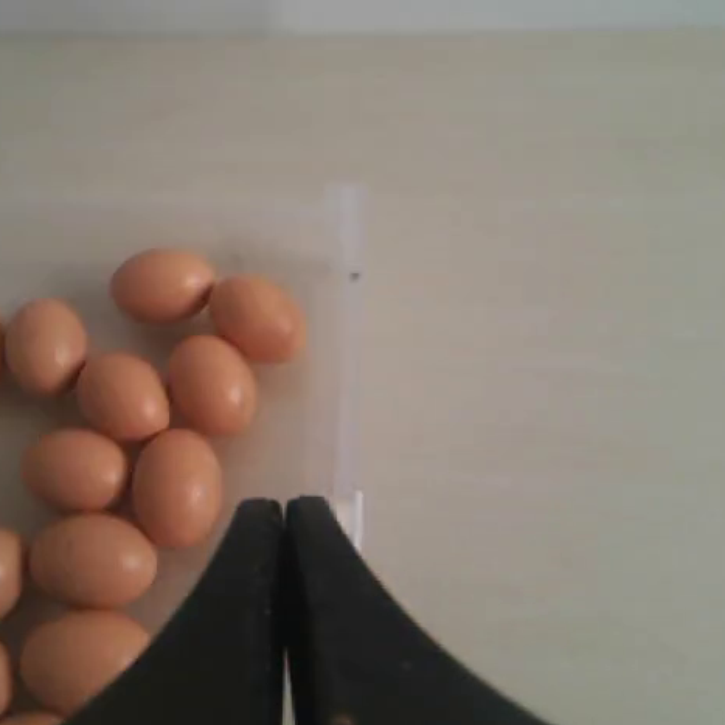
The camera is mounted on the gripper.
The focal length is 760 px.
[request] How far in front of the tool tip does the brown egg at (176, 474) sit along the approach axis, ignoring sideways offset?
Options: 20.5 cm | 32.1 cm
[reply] 20.5 cm
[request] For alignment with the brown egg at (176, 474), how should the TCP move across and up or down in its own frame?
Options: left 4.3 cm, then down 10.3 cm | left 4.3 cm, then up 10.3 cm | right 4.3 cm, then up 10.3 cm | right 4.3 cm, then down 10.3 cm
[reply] left 4.3 cm, then down 10.3 cm
